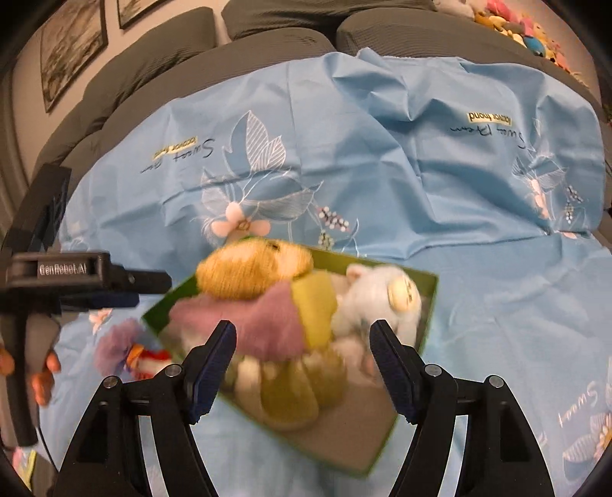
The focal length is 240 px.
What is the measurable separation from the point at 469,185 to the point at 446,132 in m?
0.097

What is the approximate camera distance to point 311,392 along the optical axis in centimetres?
17.0

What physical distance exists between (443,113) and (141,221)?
532 millimetres

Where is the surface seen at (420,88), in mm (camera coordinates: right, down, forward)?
(176, -262, 253)

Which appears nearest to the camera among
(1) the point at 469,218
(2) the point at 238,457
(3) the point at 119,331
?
(2) the point at 238,457

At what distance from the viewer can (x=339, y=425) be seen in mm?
172

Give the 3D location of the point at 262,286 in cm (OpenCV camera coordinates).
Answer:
(-3.6, 2.2, 20.0)

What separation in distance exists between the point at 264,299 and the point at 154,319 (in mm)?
153

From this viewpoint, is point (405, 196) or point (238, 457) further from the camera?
point (405, 196)

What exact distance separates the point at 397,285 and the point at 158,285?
0.594 feet

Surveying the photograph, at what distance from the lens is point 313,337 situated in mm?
187

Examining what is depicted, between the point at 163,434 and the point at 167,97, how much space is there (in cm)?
62.7

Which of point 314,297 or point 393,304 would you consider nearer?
point 393,304

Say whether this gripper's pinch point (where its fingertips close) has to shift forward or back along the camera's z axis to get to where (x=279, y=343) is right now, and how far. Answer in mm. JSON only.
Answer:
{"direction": "forward", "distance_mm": 52}

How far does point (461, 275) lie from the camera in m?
0.287

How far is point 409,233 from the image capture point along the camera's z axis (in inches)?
14.56

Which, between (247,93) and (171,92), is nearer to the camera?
(247,93)

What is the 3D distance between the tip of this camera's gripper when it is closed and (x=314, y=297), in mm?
67

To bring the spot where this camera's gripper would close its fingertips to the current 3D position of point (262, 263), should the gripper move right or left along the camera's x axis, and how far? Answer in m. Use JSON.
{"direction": "left", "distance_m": 0.037}

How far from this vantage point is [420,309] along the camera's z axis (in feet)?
0.583

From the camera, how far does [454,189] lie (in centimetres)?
31.7

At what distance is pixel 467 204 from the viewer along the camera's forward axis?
1.044ft

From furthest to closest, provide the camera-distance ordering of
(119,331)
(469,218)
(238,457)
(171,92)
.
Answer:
1. (171,92)
2. (469,218)
3. (119,331)
4. (238,457)

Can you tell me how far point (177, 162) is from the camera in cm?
32.5

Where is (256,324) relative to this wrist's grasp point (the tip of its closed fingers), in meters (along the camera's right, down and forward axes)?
(-0.040, 0.014, 0.053)

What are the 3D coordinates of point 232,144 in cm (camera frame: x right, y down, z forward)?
(-10.5, -16.9, 30.2)

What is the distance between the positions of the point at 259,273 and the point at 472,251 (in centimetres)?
33.8
